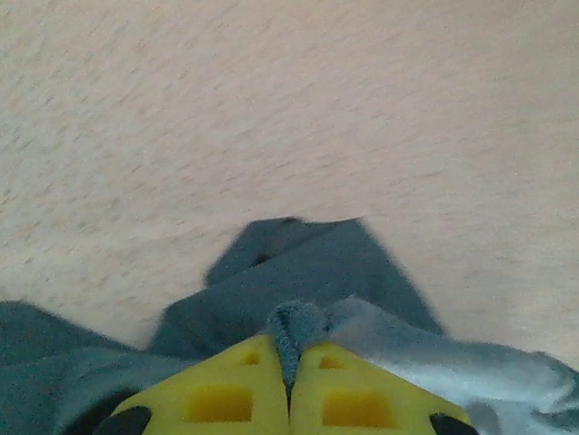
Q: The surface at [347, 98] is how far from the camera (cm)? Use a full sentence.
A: The surface at [347, 98] lies at roughly 39.5 cm from the camera.
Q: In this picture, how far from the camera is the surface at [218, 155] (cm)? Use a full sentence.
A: The surface at [218, 155] is at a depth of 33.8 cm.
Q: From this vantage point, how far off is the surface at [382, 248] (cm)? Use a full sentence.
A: The depth of the surface at [382, 248] is 35.5 cm.
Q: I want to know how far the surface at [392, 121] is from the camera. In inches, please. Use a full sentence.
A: Measured from the camera, the surface at [392, 121] is 15.9 in away.
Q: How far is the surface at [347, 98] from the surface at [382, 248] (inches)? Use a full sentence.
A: The surface at [382, 248] lies at a distance from the surface at [347, 98] of about 5.6 in.
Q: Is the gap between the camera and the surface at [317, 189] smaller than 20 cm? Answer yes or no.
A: no
